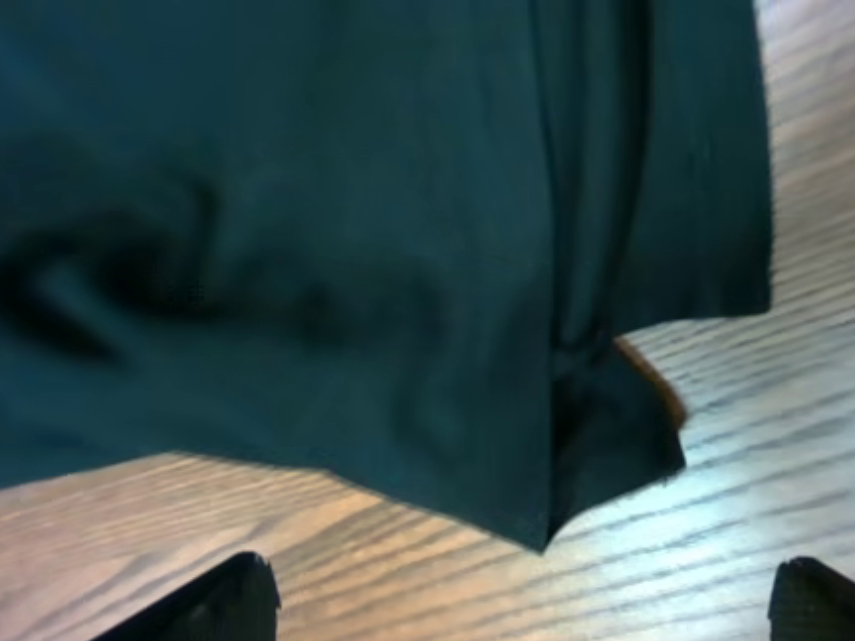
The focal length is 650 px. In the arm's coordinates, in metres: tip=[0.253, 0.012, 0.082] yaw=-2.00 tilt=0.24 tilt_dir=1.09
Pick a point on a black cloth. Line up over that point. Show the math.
Black cloth: pixel (296, 227)
Going straight down, the gripper lands at: (603, 354)
Gap right in the picture ~ -0.088 m
Gap up in the picture ~ 0.030 m
Picture right, in the arm's axes = (cos(yaw), sin(yaw)) = (cos(-2.00), sin(-2.00)) = (-0.416, -0.909)
Picture up, in the arm's axes = (-sin(yaw), cos(yaw)) = (0.909, -0.416)
Move = gap right * picture right + gap up * picture up = -0.088 * (-0.416, -0.909) + 0.030 * (0.909, -0.416) = (0.064, 0.068) m
Target = tip + move = (0.253, 0.012) + (0.064, 0.068) = (0.317, 0.080) m
Distance to move = sqrt(0.064**2 + 0.068**2) = 0.093 m
Lined up before the move (within 0.02 m)? 0.093 >= 0.02, so no
